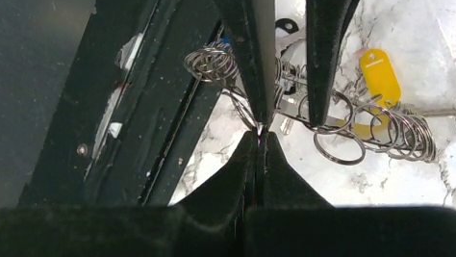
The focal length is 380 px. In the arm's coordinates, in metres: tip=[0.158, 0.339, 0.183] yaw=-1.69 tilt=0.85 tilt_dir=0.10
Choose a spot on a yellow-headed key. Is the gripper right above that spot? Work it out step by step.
Yellow-headed key: pixel (375, 65)
Spot straight below the gripper: (319, 103)
Error right in the picture ≈ 0.046 m
Error up in the picture ≈ 0.030 m
Picture right, in the arm's axes = (cos(yaw), sin(yaw)) = (cos(-1.69), sin(-1.69)) = (-0.119, -0.993)
Picture up, in the arm's axes = (-sin(yaw), cos(yaw)) = (0.993, -0.119)
Move = error right · picture right + error up · picture up = 0.046 · (-0.119, -0.993) + 0.030 · (0.993, -0.119) = (0.024, -0.049) m
New position = tip + move = (0.158, 0.339) + (0.024, -0.049) = (0.182, 0.290) m
Length of the move = √(0.024² + (-0.049)²) = 0.055 m
Lined up (within 0.02 m)? 0.055 ≥ 0.02, so no
